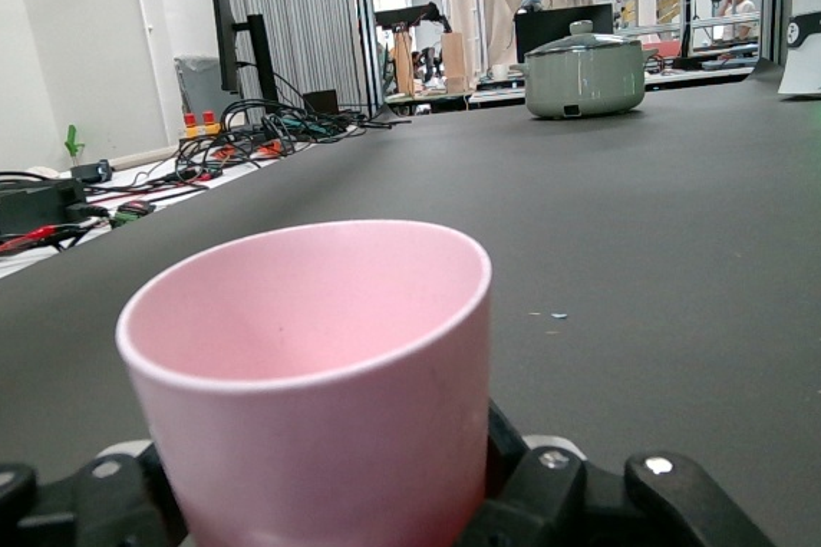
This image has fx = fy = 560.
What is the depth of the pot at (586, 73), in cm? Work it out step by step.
Actual size ≈ 23.3 cm
Edge pixels: (525, 74), (643, 62)
Size in the image = sqrt((643 - 525)^2 + (74 - 62)^2) = 119 px
Distance = focal length * actual size / size in the image = 560 * 23.3 / 119 = 109.6 cm
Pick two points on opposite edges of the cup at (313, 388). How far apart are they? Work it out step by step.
Actual size ≈ 5.8 cm
Edge pixels: (135, 388), (487, 388)
Size in the image = 487 - 135 = 352 px
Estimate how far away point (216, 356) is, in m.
0.12
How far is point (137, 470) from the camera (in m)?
0.11
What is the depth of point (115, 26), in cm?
258.3
